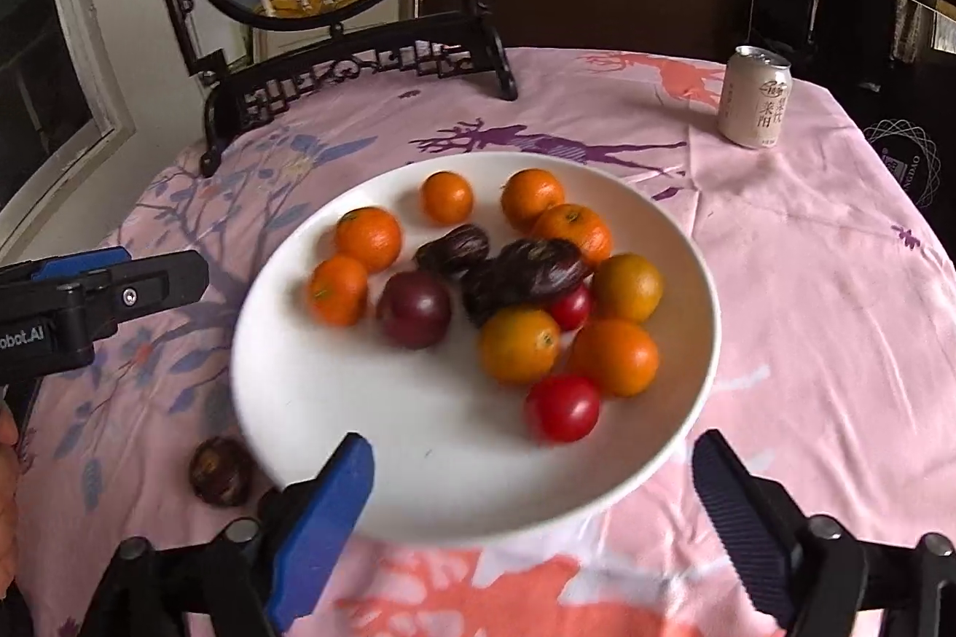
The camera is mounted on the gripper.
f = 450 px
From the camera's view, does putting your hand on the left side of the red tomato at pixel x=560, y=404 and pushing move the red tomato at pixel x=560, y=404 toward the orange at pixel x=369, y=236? No
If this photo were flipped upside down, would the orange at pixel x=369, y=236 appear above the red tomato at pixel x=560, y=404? No
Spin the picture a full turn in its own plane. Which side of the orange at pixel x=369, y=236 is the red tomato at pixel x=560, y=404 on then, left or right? Right
